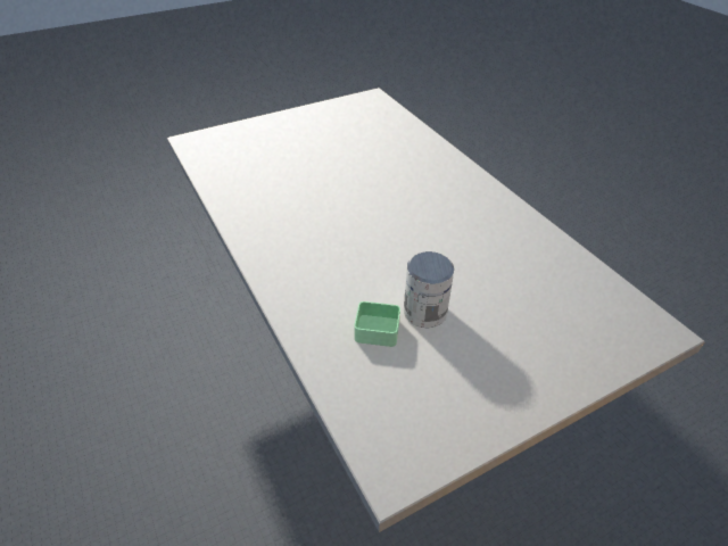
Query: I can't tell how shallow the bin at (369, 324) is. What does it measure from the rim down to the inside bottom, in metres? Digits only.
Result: 0.032
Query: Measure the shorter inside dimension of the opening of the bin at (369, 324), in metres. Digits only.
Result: 0.058
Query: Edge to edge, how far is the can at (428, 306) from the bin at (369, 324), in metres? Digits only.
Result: 0.012
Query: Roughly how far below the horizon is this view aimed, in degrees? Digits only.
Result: 43
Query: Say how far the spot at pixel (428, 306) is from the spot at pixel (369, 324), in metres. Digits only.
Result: 0.108
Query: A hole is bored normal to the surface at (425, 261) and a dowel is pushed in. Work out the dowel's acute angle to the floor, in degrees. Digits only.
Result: 90
